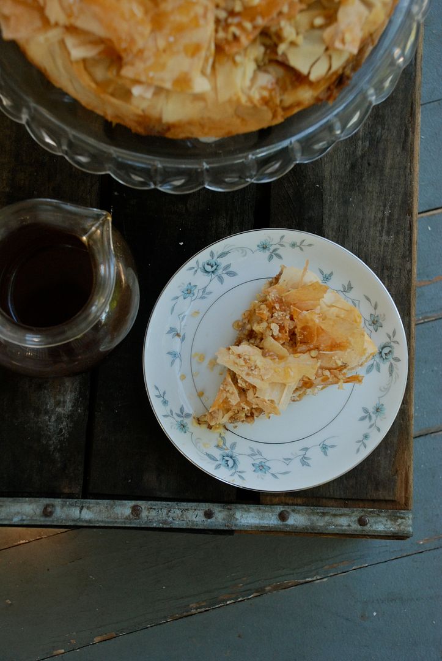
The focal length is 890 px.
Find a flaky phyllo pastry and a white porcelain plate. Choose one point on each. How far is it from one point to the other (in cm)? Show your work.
Flaky phyllo pastry: pixel (288, 349), depth ≈ 53.7 cm
White porcelain plate: pixel (305, 421), depth ≈ 55.5 cm
Offset across the image ≈ 4.7 cm
Depth offset = 55.5 - 53.7 = 1.8 cm
Distance = √(offset across the image² + depth offset²) = √(4.7² + 1.8²) = 5.0 cm
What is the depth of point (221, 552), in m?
0.693
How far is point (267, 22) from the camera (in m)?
0.395
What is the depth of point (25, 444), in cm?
54.8
